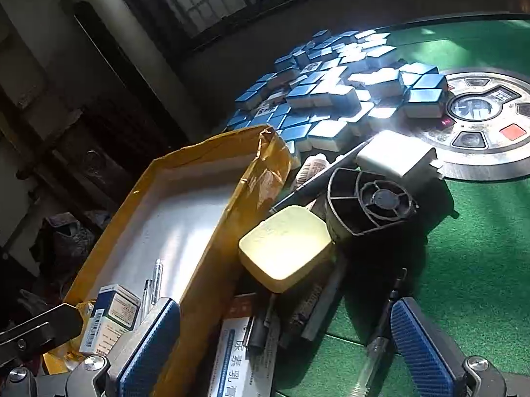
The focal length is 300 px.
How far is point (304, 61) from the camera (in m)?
0.471
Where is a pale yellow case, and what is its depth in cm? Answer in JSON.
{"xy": [286, 247], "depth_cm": 20.4}
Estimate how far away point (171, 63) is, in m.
1.673
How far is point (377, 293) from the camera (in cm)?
18.9
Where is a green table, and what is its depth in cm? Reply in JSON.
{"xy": [524, 258], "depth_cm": 14.7}
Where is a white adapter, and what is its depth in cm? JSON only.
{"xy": [393, 158], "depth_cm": 22.7}
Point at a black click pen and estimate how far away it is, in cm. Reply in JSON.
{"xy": [358, 384], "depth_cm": 15.0}
